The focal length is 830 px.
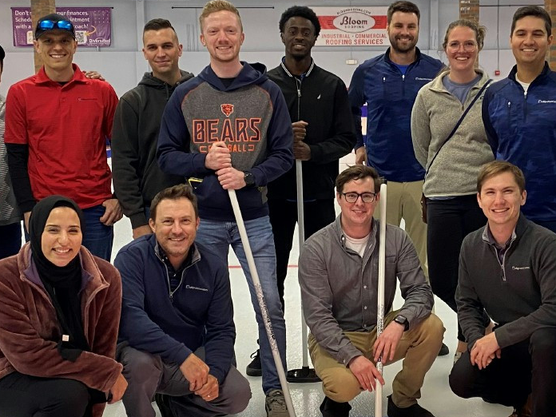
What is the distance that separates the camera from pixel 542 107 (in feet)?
11.7

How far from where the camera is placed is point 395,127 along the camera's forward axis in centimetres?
453

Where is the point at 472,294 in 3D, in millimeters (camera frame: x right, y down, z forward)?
(831, 367, 3459)

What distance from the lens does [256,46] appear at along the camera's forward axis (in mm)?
26648

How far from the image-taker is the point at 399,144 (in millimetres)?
4527

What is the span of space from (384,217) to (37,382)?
57.1 inches

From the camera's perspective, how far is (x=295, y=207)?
14.5 feet

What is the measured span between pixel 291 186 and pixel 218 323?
107cm

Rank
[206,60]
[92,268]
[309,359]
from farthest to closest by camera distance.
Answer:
[206,60]
[309,359]
[92,268]

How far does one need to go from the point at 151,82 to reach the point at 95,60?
2408 centimetres

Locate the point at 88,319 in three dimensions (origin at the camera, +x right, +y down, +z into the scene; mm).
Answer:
(-678, 402, 3079)

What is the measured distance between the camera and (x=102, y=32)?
27259 mm

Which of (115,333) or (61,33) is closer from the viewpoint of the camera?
(115,333)

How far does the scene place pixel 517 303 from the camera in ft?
11.0

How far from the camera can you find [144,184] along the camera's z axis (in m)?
4.02

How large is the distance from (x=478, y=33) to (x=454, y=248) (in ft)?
3.64

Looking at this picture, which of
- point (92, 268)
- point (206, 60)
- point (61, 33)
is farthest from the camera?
point (206, 60)

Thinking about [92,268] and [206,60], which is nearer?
[92,268]

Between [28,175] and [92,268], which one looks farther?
[28,175]

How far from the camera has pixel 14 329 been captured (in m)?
2.96

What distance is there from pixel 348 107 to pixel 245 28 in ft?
76.7

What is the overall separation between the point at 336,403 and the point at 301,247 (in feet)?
2.42

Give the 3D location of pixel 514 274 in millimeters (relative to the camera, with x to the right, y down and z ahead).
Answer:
(976, 272, 3319)
